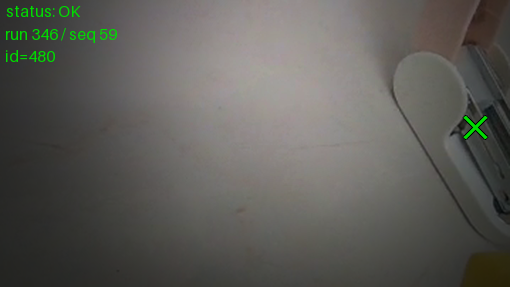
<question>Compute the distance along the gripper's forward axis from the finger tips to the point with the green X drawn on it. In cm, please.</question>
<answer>Approximately 8 centimeters.</answer>
